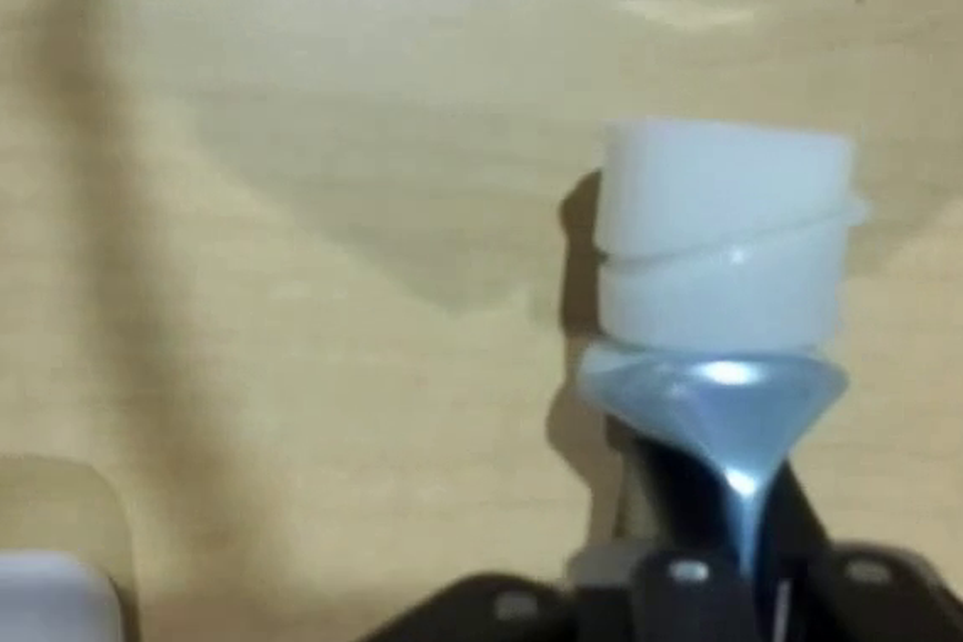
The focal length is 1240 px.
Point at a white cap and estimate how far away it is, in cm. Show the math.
Pixel: (727, 213)
Edges: (596, 227), (843, 250)
Apparent span = √((843 - 596)² + (250 - 227)²) = 248 px
True span ≈ 3.0 cm
Distance from the camera = focal length × true span / apparent span = 1240 × 3.0 / 248 = 15.0 cm
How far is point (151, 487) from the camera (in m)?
0.18
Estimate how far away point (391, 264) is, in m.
0.18
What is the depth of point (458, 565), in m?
0.19
